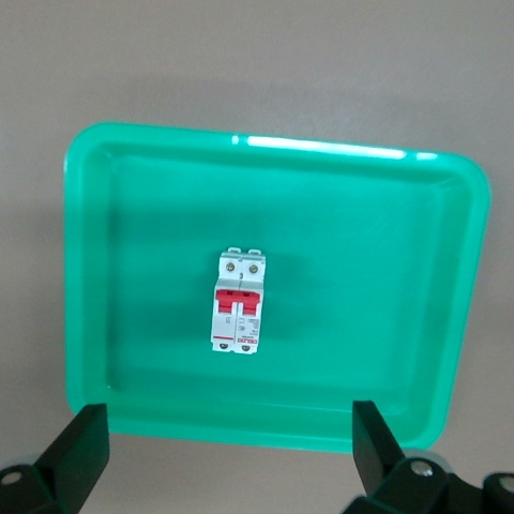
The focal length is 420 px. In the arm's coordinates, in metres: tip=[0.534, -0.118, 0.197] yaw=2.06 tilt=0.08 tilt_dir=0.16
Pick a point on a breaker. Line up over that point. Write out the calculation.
Breaker: pixel (239, 289)
Going straight down, the gripper lands at: (245, 306)
Gap right in the picture ≈ -0.004 m
Gap up in the picture ≈ 0.011 m
Picture right, in the arm's axes = (cos(yaw), sin(yaw)) = (cos(2.06), sin(2.06)) = (-0.470, 0.883)
Picture up, in the arm's axes = (-sin(yaw), cos(yaw)) = (-0.883, -0.470)
Move = gap right × picture right + gap up × picture up = -0.004 × (-0.470, 0.883) + 0.011 × (-0.883, -0.470) = (-0.008, -0.009) m
New position = tip + move = (0.534, -0.118) + (-0.008, -0.009) = (0.526, -0.127) m
Distance to move = √((-0.008)² + (-0.009)²) = 0.012 m
Lined up already (within 0.02 m)? 0.012 < 0.02, so yes
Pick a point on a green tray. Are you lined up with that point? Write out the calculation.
Green tray: pixel (367, 232)
Going straight down, the gripper lands at: (245, 306)
Gap right in the picture ≈ 0.101 m
Gap up in the picture ≈ 0.043 m
Picture right, in the arm's axes = (cos(yaw), sin(yaw)) = (cos(2.06), sin(2.06)) = (-0.470, 0.883)
Picture up, in the arm's axes = (-sin(yaw), cos(yaw)) = (-0.883, -0.470)
Move = gap right × picture right + gap up × picture up = 0.101 × (-0.470, 0.883) + 0.043 × (-0.883, -0.470) = (-0.085, 0.069) m
New position = tip + move = (0.534, -0.118) + (-0.085, 0.069) = (0.449, -0.049) m
Distance to move = √((-0.085)² + 0.069²) = 0.109 m
Lined up (within 0.02 m)? 0.109 ≥ 0.02, so no
